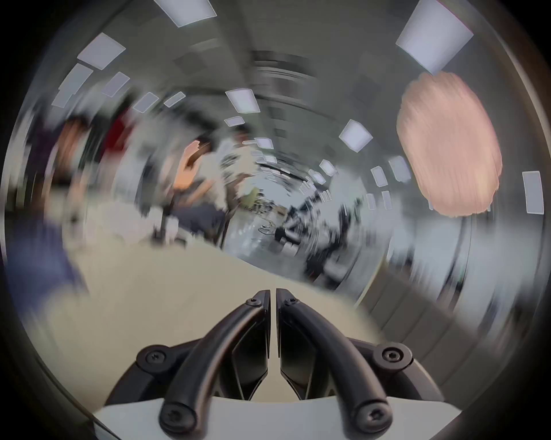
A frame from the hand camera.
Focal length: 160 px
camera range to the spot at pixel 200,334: 33 centimeters
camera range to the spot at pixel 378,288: 85 centimeters
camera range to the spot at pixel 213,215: 133 centimeters
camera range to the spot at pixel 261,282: 82 centimeters
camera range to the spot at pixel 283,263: 296 centimeters
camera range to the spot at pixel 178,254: 62 centimeters
